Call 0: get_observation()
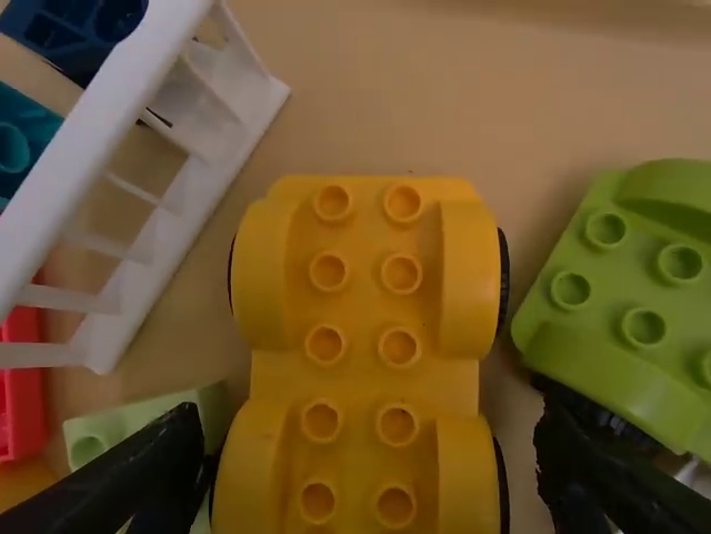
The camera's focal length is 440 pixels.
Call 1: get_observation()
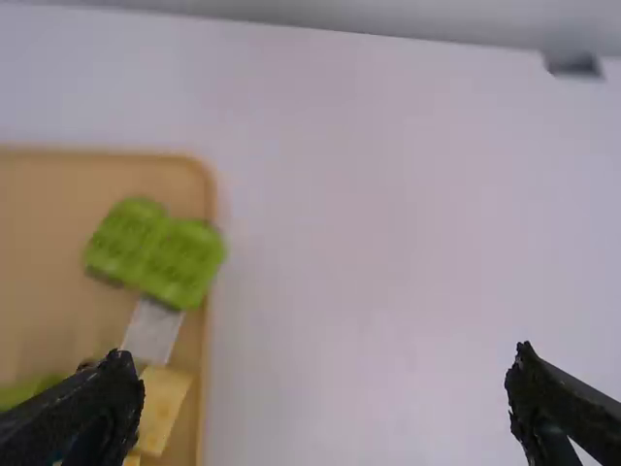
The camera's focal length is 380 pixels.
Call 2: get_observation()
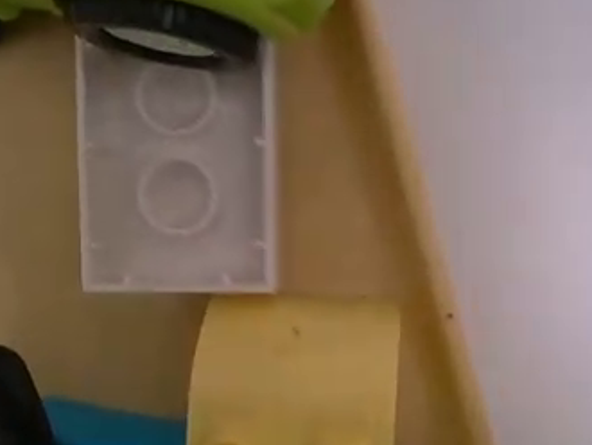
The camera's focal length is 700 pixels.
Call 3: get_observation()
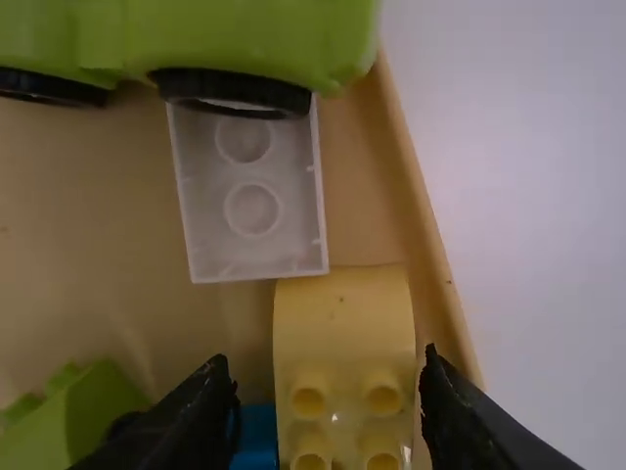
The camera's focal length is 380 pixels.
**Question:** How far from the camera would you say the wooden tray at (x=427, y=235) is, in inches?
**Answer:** 3.9

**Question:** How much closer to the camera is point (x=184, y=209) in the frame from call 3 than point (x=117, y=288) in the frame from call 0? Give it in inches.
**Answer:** 1.2

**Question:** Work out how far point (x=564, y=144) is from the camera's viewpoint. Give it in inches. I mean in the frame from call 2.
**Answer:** 4.8

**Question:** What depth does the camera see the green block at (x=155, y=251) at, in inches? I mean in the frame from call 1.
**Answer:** 10.1

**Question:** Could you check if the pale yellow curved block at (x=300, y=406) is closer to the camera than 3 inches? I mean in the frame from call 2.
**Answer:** No.

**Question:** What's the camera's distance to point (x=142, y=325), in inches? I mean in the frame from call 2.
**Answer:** 5.1

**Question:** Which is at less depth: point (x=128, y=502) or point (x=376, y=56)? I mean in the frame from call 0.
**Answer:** point (x=128, y=502)

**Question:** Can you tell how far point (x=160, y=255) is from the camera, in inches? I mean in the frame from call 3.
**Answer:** 4.1

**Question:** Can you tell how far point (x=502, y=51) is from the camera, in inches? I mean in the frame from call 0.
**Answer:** 4.8

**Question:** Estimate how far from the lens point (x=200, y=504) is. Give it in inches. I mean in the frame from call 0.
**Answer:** 3.7

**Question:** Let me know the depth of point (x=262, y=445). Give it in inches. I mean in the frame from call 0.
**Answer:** 3.3

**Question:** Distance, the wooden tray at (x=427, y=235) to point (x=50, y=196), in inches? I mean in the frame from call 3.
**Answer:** 3.9

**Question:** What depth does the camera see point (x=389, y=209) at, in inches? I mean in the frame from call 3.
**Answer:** 3.9

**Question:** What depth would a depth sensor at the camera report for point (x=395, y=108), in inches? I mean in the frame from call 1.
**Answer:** 14.1

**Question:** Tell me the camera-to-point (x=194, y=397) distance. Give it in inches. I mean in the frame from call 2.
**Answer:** 4.2

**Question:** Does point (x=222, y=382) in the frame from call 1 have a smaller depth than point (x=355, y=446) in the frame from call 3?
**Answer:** No.

